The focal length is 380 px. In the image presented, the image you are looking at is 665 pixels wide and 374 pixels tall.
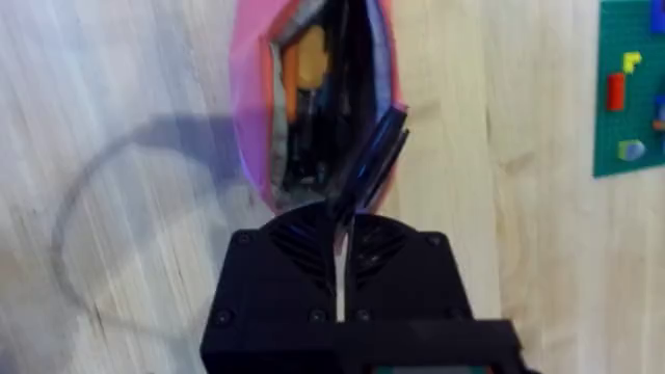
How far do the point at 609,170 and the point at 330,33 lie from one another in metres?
0.313

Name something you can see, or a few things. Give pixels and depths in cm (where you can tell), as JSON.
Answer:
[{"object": "bag", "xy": [255, 125], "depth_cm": 20.7}, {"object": "black pen", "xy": [373, 164]}, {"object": "green board", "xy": [633, 87], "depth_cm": 35.9}]

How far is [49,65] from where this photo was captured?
0.241 m

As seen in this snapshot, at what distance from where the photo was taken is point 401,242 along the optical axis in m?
0.156

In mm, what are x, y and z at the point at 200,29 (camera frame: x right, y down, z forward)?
(-93, -104, 259)

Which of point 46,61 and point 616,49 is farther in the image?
point 616,49

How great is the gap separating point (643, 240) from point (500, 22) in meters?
0.289

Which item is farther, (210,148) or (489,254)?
(489,254)

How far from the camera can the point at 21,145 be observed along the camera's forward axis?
0.804 ft

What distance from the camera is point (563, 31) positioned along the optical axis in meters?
0.333

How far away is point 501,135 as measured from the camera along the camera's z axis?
0.336m

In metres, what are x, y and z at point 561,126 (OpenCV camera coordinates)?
(0.207, -0.052, 0.351)

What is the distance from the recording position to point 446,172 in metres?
0.329

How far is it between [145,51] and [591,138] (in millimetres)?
389

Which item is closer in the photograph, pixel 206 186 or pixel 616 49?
pixel 206 186

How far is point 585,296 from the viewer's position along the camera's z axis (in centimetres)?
39.9

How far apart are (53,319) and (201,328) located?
0.101 m

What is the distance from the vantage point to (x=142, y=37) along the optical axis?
0.251 meters
